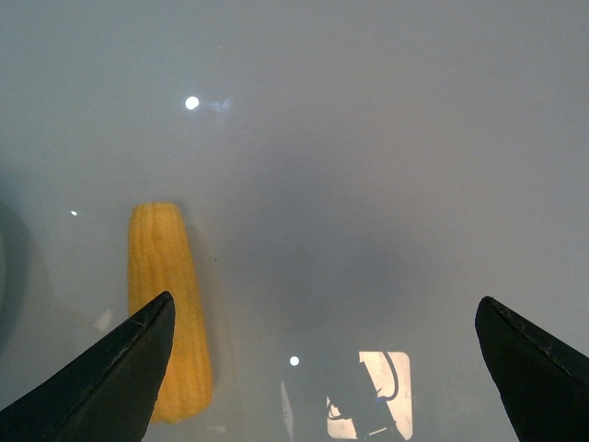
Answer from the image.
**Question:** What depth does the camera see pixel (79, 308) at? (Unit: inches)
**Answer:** That's 12.1in.

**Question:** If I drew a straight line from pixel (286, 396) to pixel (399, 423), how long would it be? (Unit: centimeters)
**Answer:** That's roughly 8.6cm.

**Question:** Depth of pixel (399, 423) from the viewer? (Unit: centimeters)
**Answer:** Roughly 27.0cm from the viewpoint.

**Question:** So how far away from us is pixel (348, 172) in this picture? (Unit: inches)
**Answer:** Roughly 12.5in from the viewpoint.

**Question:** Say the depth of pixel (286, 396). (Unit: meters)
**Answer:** Maybe 0.280m.

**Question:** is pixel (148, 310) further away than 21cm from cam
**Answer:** No.

